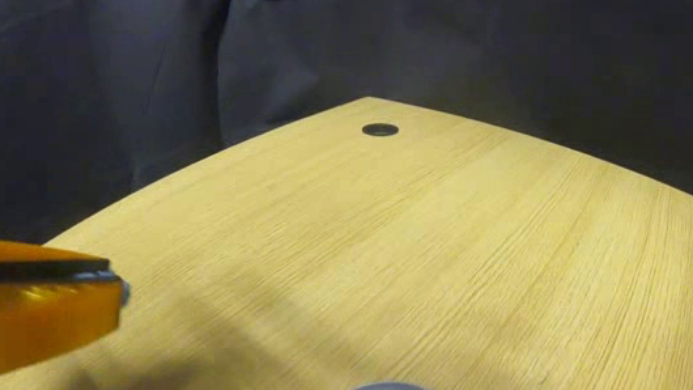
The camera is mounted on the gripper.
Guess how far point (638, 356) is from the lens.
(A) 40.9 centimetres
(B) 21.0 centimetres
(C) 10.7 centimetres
(B) 21.0 centimetres

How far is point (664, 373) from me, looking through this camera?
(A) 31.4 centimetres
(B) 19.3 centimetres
(B) 19.3 centimetres

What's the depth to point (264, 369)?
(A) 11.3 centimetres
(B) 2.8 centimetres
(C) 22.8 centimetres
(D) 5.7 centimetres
(C) 22.8 centimetres

